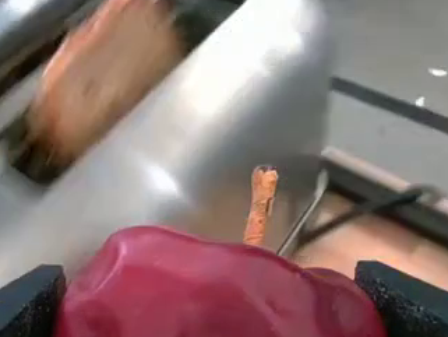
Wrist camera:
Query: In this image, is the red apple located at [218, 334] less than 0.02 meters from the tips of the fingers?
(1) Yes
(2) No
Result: 2
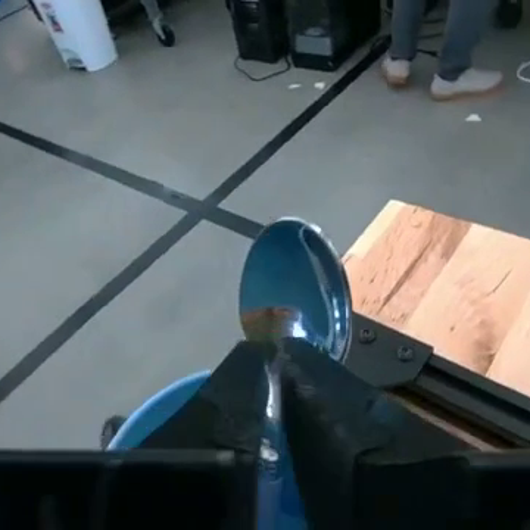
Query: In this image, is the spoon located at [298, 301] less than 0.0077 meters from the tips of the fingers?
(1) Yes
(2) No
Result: 2
